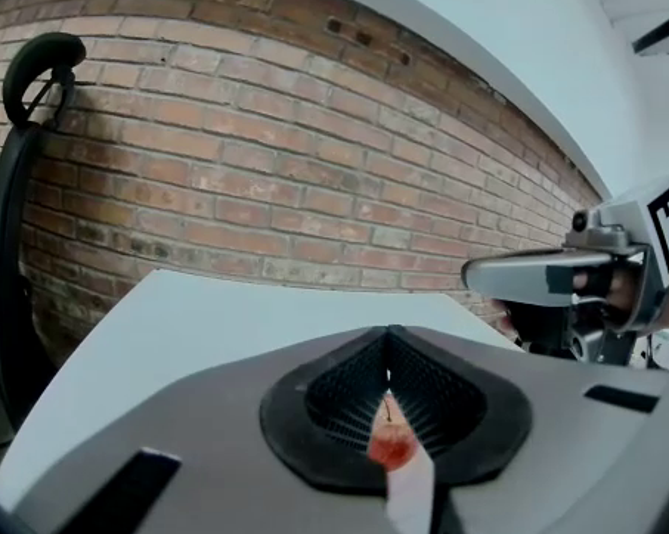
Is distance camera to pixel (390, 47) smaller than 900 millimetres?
Yes.
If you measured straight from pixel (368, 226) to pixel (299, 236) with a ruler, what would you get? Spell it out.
One hundred sixty-eight millimetres.
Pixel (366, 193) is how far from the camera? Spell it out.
Five hundred six millimetres.
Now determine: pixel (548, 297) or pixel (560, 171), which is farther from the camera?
Pixel (560, 171).
